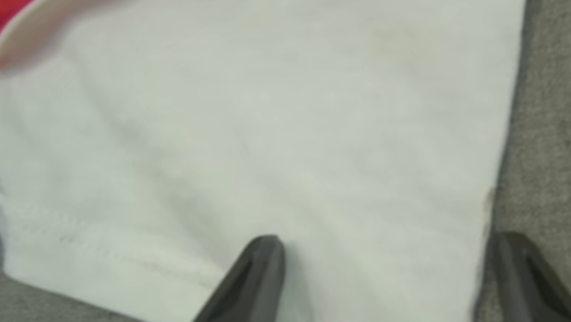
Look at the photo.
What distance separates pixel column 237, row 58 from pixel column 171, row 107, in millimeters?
23 mm

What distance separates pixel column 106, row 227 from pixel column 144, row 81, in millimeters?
42 mm

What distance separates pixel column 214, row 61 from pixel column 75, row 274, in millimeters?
69 mm

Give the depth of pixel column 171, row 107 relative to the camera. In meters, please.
0.150 m

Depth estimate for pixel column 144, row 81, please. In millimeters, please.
158 mm

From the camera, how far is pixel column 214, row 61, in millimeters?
147 mm

